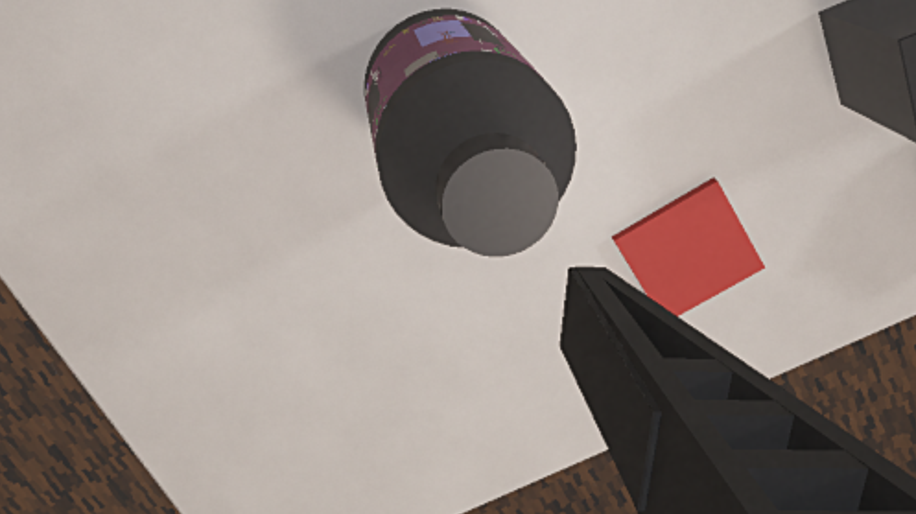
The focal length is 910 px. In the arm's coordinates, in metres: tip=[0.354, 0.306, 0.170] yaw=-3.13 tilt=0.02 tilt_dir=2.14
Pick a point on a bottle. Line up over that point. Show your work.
Bottle: pixel (467, 133)
Spot straight below the gripper: (290, 19)
Offset right in the picture ≈ 0.050 m
Offset up in the picture ≈ -0.011 m
Picture right, in the arm's axes = (cos(yaw), sin(yaw)) = (cos(-3.13), sin(-3.13)) = (-1.000, -0.012)
Picture up, in the arm's axes = (-sin(yaw), cos(yaw)) = (0.012, -1.000)
Move = offset right · picture right + offset up · picture up = 0.050 · (-1.000, -0.012) + (-0.011) · (0.012, -1.000) = (-0.050, 0.010) m
Target = tip + move = (0.354, 0.306) + (-0.050, 0.010) = (0.304, 0.316) m
Length of the move = √((-0.050)² + 0.010²) = 0.051 m
Lined up before the move (within 0.02 m)? 0.051 ≥ 0.02, so no
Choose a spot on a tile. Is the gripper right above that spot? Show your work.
Tile: pixel (690, 249)
Spot straight below the gripper: (290, 19)
Offset right in the picture ≈ 0.160 m
Offset up in the picture ≈ -0.090 m
Picture right, in the arm's axes = (cos(yaw), sin(yaw)) = (cos(-3.13), sin(-3.13)) = (-1.000, -0.012)
Picture up, in the arm's axes = (-sin(yaw), cos(yaw)) = (0.012, -1.000)
Move = offset right · picture right + offset up · picture up = 0.160 · (-1.000, -0.012) + (-0.090) · (0.012, -1.000) = (-0.161, 0.088) m
Target = tip + move = (0.354, 0.306) + (-0.161, 0.088) = (0.193, 0.394) m
Length of the move = √((-0.161)² + 0.088²) = 0.183 m
Lined up (within 0.02 m)? 0.183 ≥ 0.02, so no
